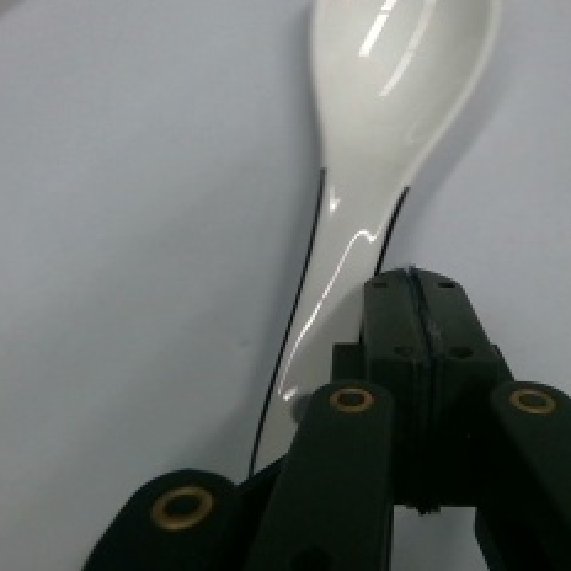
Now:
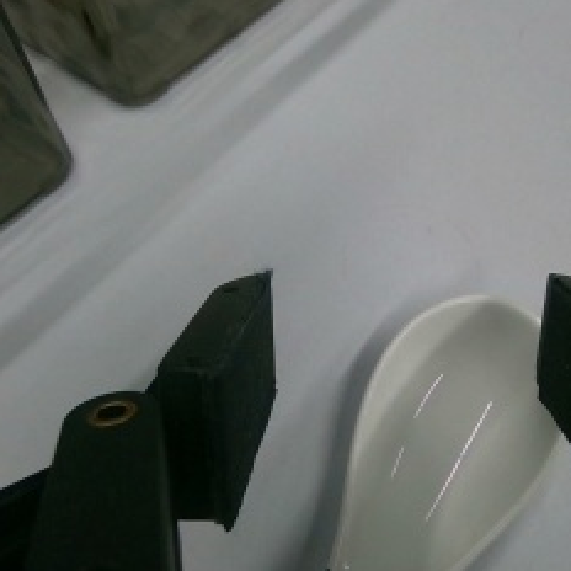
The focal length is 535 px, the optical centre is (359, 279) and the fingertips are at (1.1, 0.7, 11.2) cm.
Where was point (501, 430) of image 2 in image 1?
[450, 23]
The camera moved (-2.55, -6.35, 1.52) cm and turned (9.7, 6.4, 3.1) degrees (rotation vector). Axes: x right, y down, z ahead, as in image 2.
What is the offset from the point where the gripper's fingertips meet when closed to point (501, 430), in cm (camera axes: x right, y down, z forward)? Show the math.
In image 1: (450, 23)
Lens distortion: small
Corrected for the turn = (450, 23) rotated by (-9.7, -6.4, -3.1) degrees = (375, 126)
Parallax in y = 126 - 430 = -304 px
Pixels from centre = 126 - 279 = -153 px
Depth = (focal length * move down - pixels from centre * move ahead) / parallax = (535 * (-6.35) - (-153) * 1.52) / (-304) = (-3397.25 - (-232.56)) / (-304) = -3164.69 / (-304) = 10.4 cm
Right of the camera = (x - centre x) * depth / focal length = (501 - 359) * 10.4 / 535 = 2.8 cm
Down from the camera = (y - centre y) * depth / focal length = (430 - 279) * 10.4 / 535 = 2.9 cm
From the fingertips = (right, down, depth) - fingertips = (2.8, 2.9, 10.4) - (1.1, 0.7, 11.2) = (1.7, 2.2, -0.8) cm
If I closed now, would that point be between the fingertips? no
